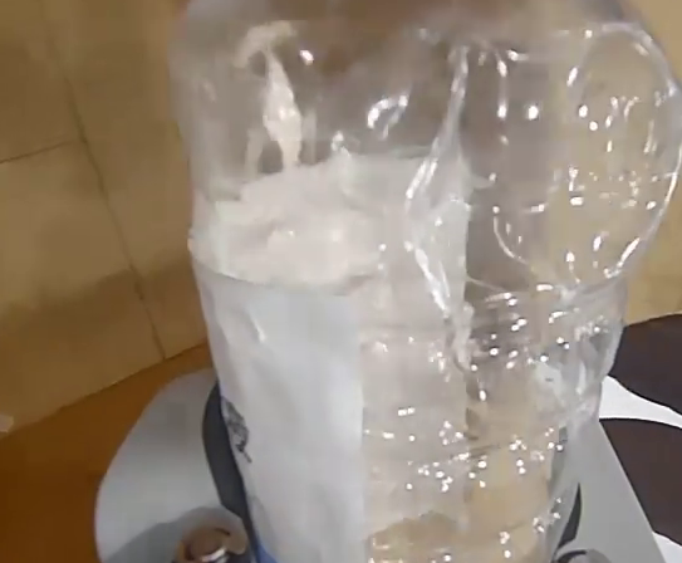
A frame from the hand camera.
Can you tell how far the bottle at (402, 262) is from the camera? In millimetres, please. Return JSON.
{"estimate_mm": 66}

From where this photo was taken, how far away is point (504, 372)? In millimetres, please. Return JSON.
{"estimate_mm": 71}

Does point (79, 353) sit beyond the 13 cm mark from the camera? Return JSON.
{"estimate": true}

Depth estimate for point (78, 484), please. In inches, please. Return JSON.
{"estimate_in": 9.5}

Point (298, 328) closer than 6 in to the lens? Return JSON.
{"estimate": true}

